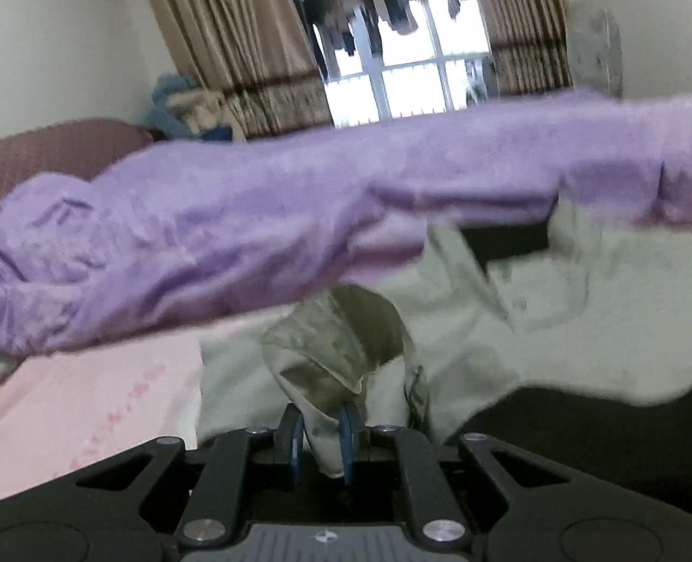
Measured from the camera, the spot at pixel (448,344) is 270 millimetres away.
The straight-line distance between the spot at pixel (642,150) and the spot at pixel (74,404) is 701 millimetres.
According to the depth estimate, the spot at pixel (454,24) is 2559 millimetres from the camera.
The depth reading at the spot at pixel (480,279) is 307 millimetres.
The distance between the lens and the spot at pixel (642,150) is 381 millimetres.
